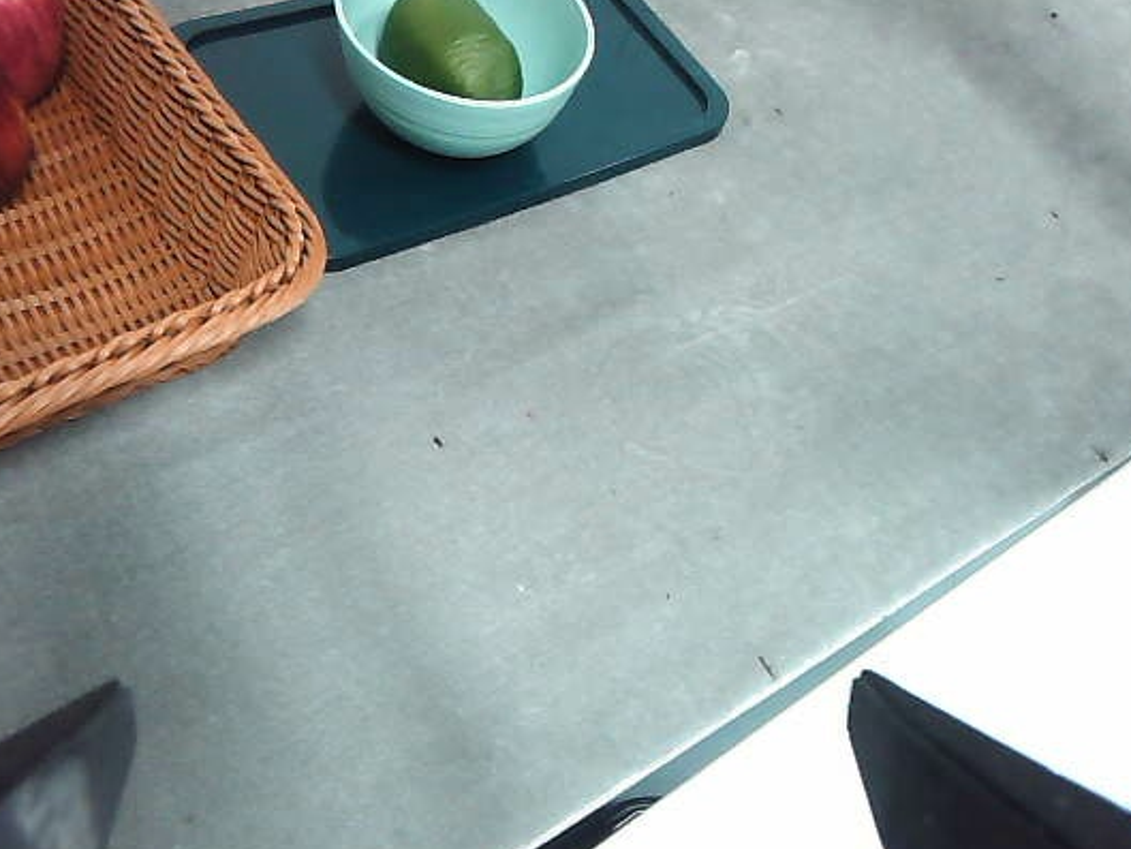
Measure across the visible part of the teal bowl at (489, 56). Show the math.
True size ~ 11.3 cm
Edge pixels: (345, 56), (591, 56)
Apparent size = 591 - 345 = 246 px
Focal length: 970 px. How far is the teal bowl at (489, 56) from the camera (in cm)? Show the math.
Distance = focal length * true size / apparent size = 970 * 11.3 / 246 = 44.6 cm
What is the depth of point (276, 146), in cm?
46.4
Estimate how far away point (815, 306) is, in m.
0.481
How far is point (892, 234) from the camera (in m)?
0.518
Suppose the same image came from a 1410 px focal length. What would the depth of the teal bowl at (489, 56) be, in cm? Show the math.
Distance = focal length * true size / apparent size = 1410 * 11.3 / 246 = 64.8 cm
